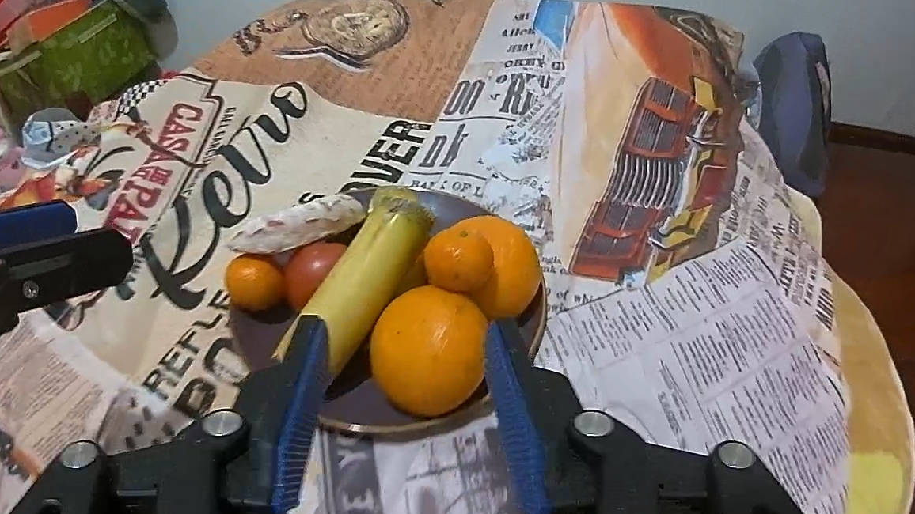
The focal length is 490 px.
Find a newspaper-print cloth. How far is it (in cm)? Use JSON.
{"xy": [700, 319], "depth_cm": 25.6}
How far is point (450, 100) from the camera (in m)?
0.477
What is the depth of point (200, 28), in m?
1.481
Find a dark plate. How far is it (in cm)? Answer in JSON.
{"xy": [358, 408], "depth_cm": 24.1}
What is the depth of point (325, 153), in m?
0.446
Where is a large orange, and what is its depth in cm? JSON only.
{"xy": [427, 337], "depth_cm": 22.0}
